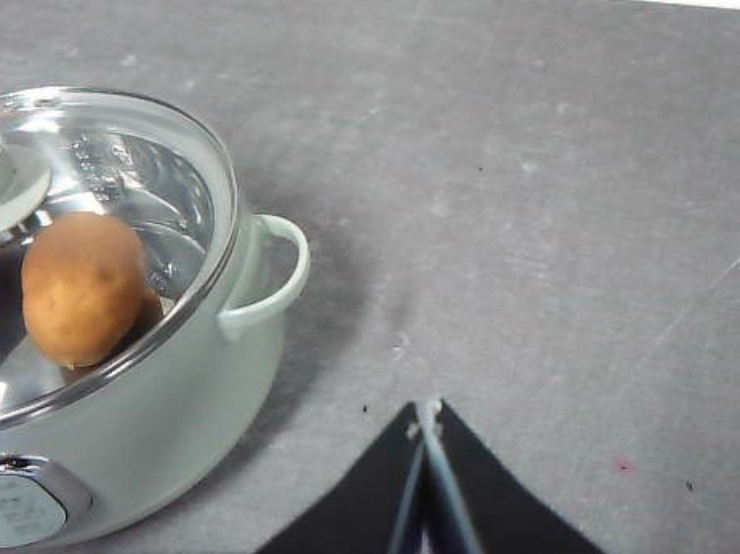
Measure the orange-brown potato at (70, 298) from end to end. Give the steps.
Physical span ≈ 8.3 cm
Opposite edges: (33, 343), (130, 228)
Span in pixels = √((130 - 33)² + (343 - 228)²) = 150 px
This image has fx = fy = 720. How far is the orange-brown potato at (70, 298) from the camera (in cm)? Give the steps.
Depth = focal length · physical span / span in pixels = 720 · 8.3 / 150 = 39.8 cm
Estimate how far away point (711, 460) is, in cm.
42.2
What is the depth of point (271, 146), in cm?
61.7
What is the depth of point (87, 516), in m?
0.35
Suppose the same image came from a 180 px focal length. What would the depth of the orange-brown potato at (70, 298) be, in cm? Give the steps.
Depth = focal length · physical span / span in pixels = 180 · 8.3 / 150 = 10.0 cm
